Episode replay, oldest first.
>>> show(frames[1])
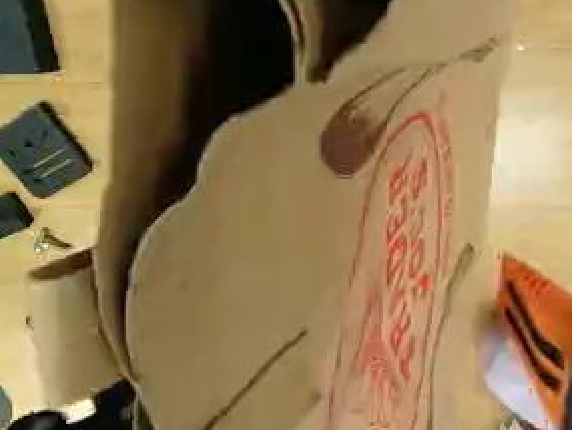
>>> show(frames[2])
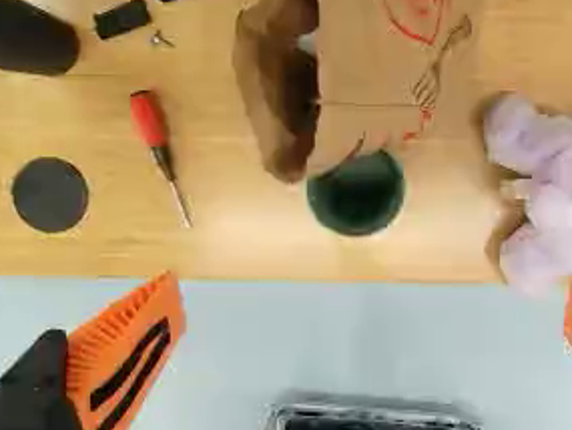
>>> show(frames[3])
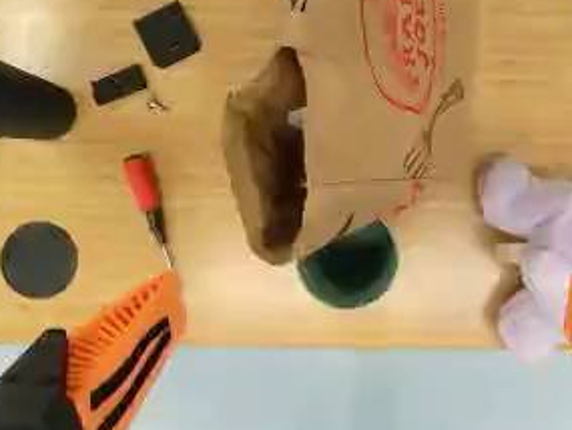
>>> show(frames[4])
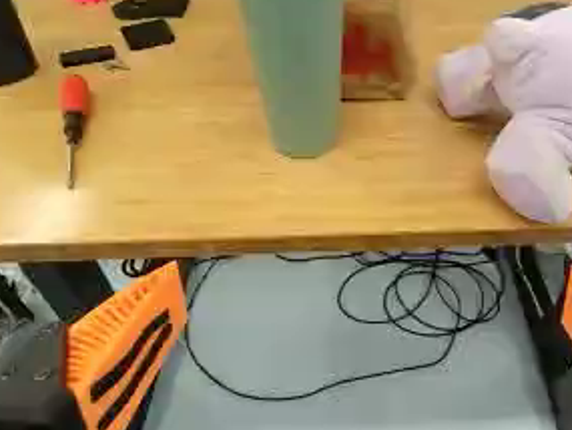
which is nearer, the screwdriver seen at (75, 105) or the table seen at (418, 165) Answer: the table
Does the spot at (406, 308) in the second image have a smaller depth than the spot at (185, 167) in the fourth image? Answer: no
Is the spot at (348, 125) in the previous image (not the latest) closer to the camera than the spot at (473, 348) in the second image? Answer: yes
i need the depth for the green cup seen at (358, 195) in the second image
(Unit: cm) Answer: around 45.0 cm
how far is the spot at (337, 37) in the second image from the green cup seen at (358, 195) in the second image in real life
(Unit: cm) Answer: around 19.7 cm
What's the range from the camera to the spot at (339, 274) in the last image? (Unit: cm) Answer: around 122.0 cm
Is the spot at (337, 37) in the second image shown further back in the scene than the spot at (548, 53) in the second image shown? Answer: no
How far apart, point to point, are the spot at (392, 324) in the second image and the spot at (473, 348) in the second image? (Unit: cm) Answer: around 22.9 cm
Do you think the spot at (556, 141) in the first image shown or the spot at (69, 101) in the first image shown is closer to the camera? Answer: the spot at (556, 141) in the first image shown
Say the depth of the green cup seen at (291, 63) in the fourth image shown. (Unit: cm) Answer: around 39.2 cm
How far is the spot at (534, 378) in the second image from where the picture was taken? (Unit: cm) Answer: around 124.6 cm
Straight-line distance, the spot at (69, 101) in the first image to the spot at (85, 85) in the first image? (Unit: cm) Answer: around 2.0 cm
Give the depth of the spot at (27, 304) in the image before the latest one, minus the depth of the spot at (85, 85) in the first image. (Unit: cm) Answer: 24.7 cm
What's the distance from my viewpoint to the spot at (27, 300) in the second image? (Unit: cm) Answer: around 145.1 cm
